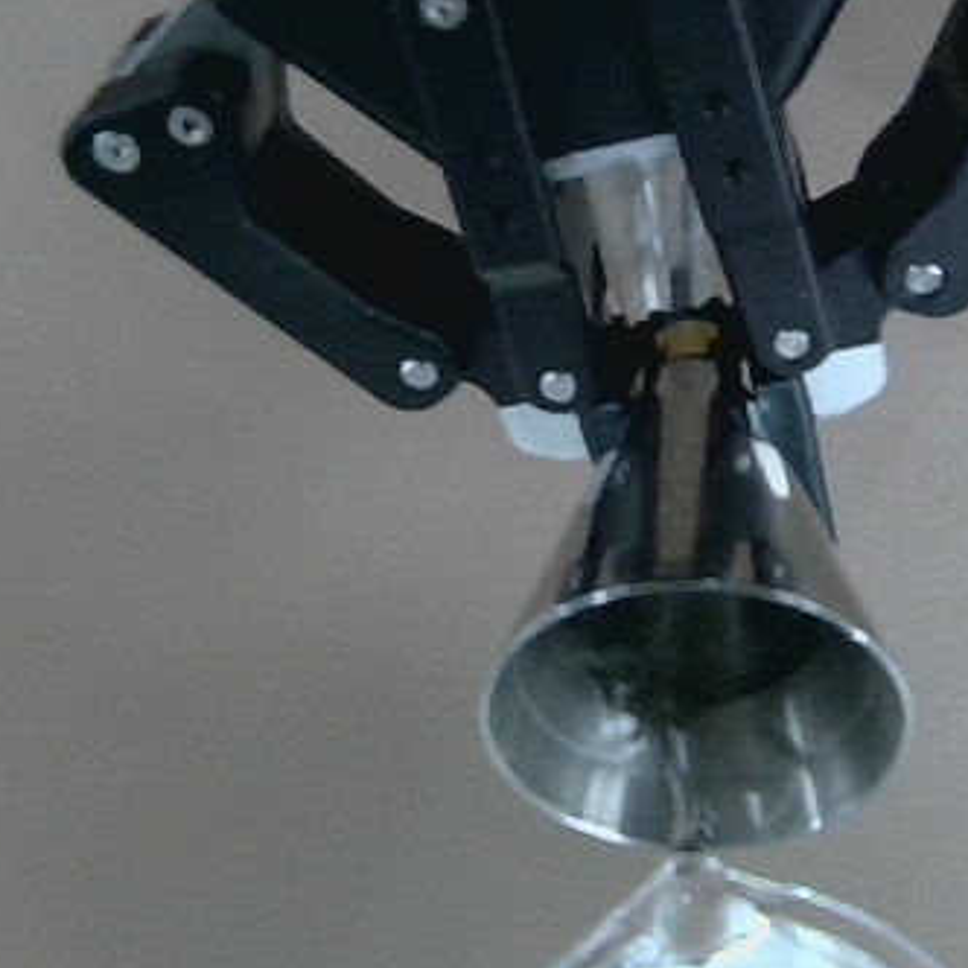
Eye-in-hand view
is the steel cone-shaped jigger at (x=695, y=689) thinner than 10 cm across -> yes
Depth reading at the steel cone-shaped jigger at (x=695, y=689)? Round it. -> 17 cm
